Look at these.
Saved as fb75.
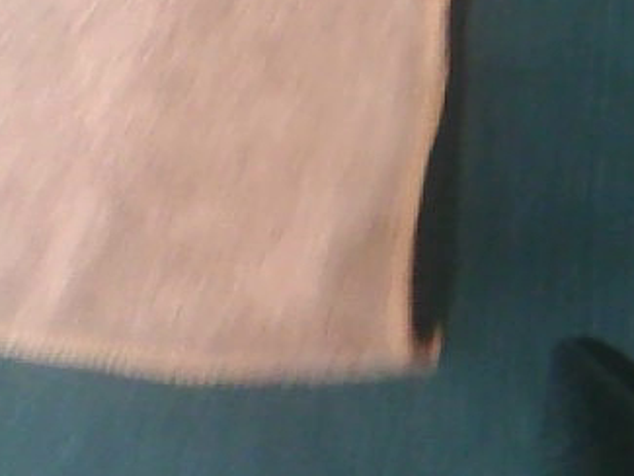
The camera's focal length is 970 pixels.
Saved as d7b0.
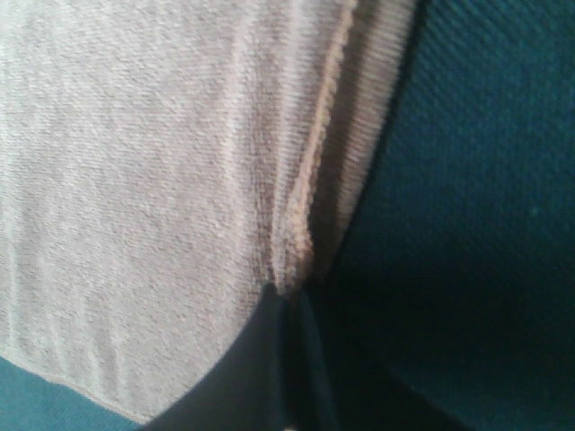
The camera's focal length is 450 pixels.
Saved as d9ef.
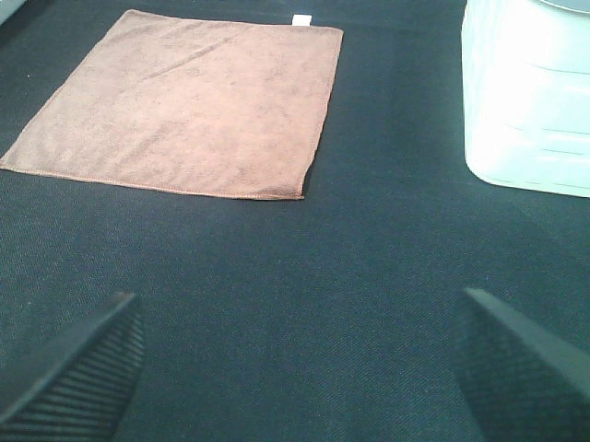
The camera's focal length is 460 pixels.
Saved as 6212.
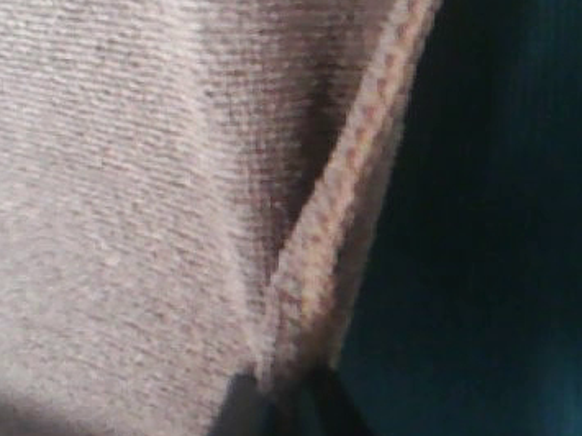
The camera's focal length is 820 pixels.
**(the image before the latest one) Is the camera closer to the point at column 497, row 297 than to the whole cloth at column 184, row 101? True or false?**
True.

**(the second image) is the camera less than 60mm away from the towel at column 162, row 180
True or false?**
False.

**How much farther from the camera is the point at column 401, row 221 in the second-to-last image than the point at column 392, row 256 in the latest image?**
315mm.

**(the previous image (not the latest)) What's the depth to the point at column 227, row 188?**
Approximately 474mm.

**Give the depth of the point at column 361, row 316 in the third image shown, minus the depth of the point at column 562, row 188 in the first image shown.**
206mm.

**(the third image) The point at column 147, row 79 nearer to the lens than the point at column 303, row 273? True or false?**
False.

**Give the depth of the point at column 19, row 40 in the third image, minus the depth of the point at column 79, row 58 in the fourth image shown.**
501mm.

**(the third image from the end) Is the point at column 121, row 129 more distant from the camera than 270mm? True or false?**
False.

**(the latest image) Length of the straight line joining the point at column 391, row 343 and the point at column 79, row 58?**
Approximately 74mm.

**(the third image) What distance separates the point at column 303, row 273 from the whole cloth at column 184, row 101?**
Approximately 278mm.

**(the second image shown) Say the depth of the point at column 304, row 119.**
Approximately 106mm.

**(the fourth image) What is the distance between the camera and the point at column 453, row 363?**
Approximately 137mm.

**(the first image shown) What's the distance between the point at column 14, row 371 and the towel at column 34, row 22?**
Approximately 83mm.

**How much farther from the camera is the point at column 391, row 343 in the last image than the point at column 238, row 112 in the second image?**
25mm.

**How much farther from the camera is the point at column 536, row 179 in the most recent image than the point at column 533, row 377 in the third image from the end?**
21mm.

